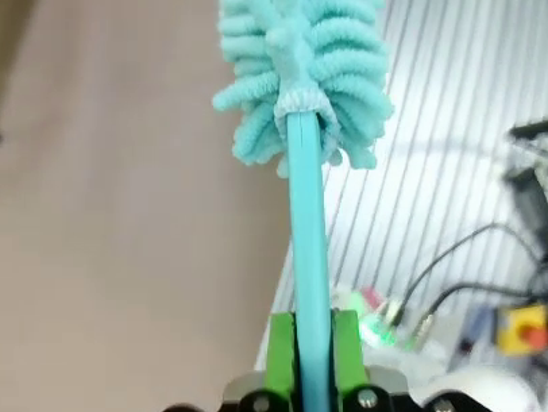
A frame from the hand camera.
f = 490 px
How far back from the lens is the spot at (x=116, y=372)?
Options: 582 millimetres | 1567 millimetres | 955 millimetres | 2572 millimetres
582 millimetres
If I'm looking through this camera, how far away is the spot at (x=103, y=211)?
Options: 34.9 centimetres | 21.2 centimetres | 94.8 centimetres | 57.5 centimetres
57.5 centimetres
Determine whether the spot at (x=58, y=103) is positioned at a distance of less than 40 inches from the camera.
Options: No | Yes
Yes
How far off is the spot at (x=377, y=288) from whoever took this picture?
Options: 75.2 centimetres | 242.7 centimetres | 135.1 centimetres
75.2 centimetres
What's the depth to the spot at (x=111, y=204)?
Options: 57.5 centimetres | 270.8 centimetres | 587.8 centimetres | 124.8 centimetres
57.5 centimetres
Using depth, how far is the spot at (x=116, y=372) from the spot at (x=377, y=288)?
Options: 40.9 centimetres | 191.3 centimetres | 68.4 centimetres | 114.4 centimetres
40.9 centimetres
